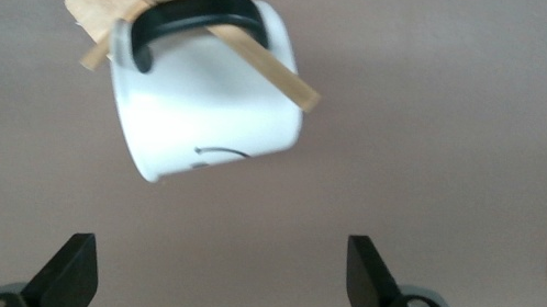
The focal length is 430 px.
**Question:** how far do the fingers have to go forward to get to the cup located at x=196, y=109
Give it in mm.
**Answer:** 61

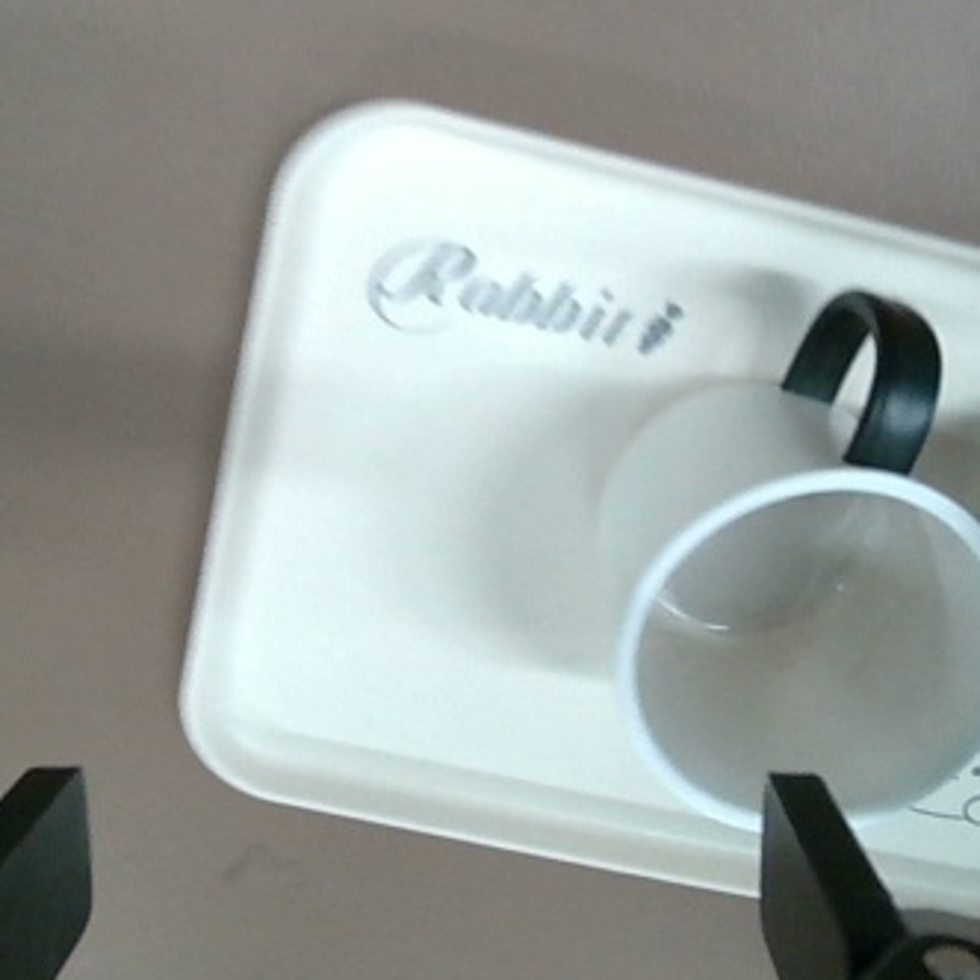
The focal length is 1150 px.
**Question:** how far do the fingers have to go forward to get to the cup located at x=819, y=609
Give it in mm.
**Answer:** 182

